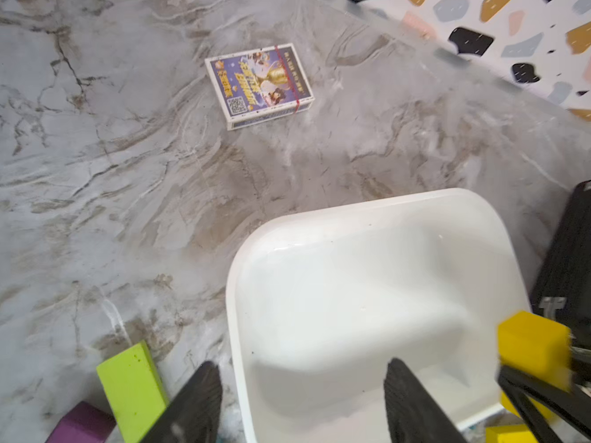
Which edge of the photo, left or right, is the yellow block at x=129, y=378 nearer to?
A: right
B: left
B
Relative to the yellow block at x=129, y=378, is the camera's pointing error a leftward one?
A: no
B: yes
A
